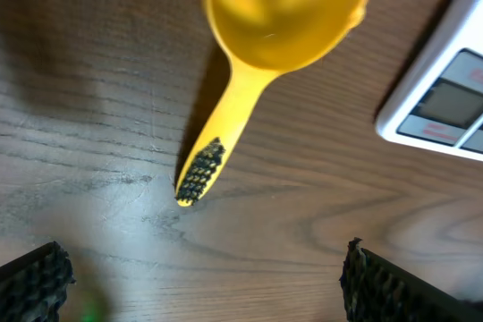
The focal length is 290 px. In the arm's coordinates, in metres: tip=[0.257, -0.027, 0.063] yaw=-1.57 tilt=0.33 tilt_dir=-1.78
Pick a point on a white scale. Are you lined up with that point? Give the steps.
White scale: pixel (436, 114)
Where the gripper would land: (162, 155)
Gap right in the image ≈ 0.170 m
Gap up in the image ≈ 0.013 m
Image right, in the arm's axes = (cos(yaw), sin(yaw)) = (cos(-1.57), sin(-1.57)) = (0.001, -1.000)
Image up, in the arm's axes = (-sin(yaw), cos(yaw)) = (1.000, 0.001)
Move = gap right × image right + gap up × image up = 0.170 × (0.001, -1.000) + 0.013 × (1.000, 0.001) = (0.013, -0.170) m
Goal = tip + move = (0.257, -0.027) + (0.013, -0.170) = (0.270, -0.197) m
Distance to move = √(0.013² + (-0.170)²) = 0.170 m
Lined up (within 0.02 m)? 0.170 ≥ 0.02, so no
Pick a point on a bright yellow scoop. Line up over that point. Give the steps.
Bright yellow scoop: pixel (276, 35)
Where the gripper would land: (162, 155)
Gap right in the image ≈ 0.055 m
Gap up in the image ≈ 0.061 m
Image right, in the arm's axes = (cos(yaw), sin(yaw)) = (cos(-1.57), sin(-1.57)) = (0.001, -1.000)
Image up, in the arm's axes = (-sin(yaw), cos(yaw)) = (1.000, 0.001)
Move = gap right × image right + gap up × image up = 0.055 × (0.001, -1.000) + 0.061 × (1.000, 0.001) = (0.061, -0.055) m
Goal = tip + move = (0.257, -0.027) + (0.061, -0.055) = (0.318, -0.082) m
Distance to move = √(0.061² + (-0.055)²) = 0.082 m
Lined up before the move (within 0.02 m)? 0.082 ≥ 0.02, so no
